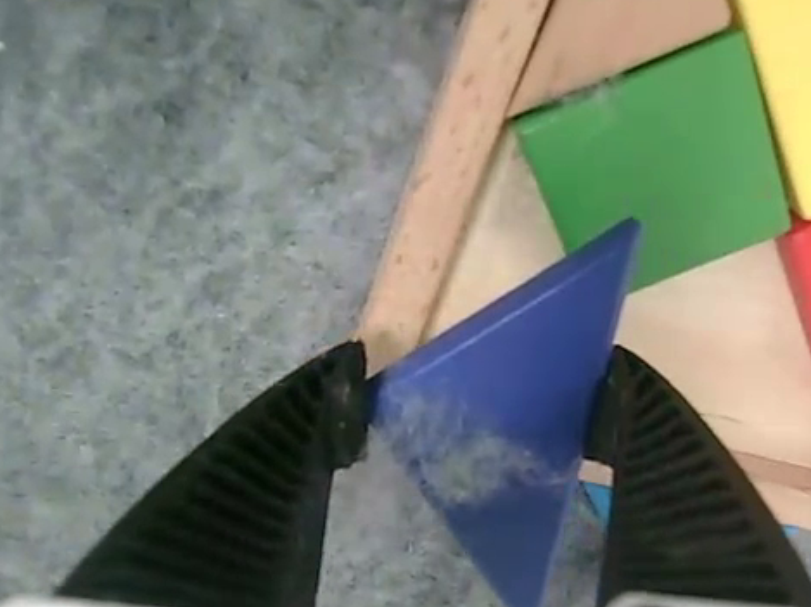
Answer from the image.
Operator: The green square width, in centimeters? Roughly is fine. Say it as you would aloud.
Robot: Four centimetres
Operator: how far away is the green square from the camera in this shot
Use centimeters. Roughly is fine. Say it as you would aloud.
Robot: Twelve centimetres
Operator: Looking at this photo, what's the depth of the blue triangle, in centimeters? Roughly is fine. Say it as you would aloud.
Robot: Twelve centimetres
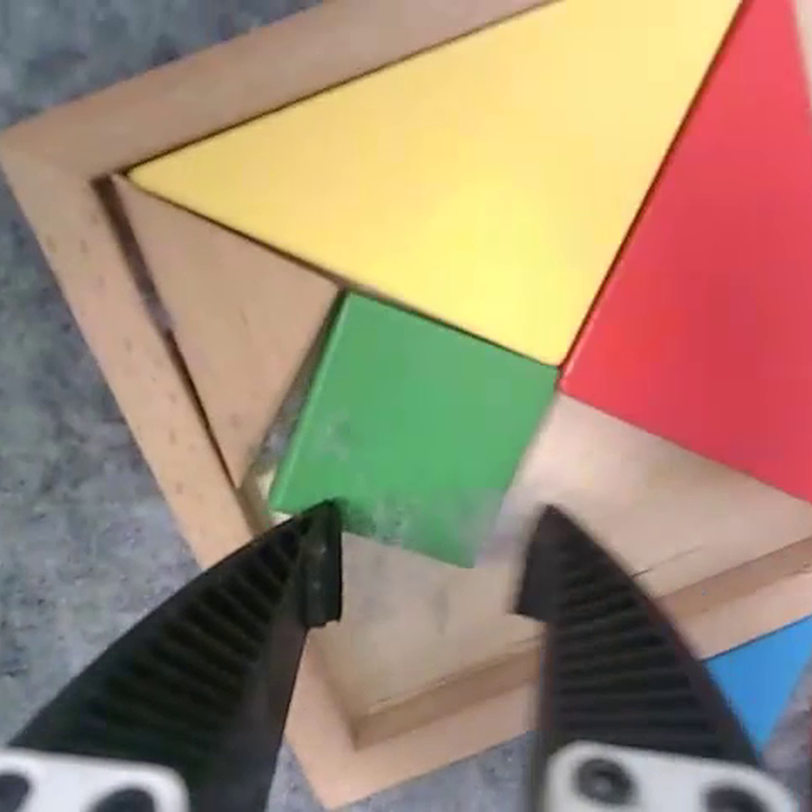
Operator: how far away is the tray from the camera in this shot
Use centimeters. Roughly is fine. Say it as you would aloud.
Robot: Eleven centimetres
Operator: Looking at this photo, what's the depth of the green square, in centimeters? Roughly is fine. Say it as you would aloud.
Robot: Twelve centimetres
